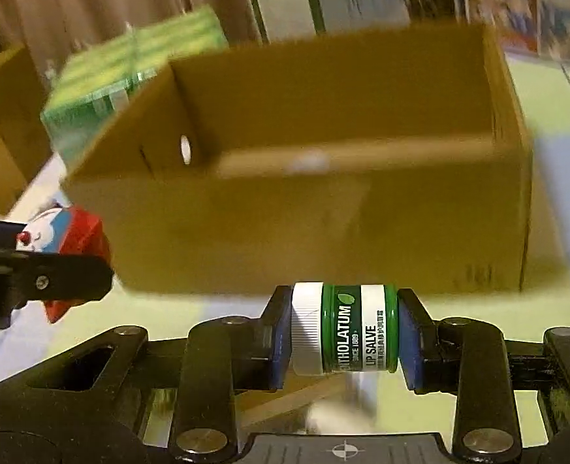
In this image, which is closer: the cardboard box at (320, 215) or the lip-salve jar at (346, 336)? The lip-salve jar
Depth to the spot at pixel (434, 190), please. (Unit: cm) Approx. 27.1 centimeters
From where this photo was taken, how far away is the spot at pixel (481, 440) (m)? Approx. 0.058 meters
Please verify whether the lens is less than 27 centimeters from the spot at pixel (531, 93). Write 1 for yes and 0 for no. 0
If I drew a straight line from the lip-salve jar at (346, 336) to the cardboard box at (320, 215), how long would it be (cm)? Approx. 18.4 centimeters
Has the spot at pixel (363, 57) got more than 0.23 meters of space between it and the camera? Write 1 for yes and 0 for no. 1
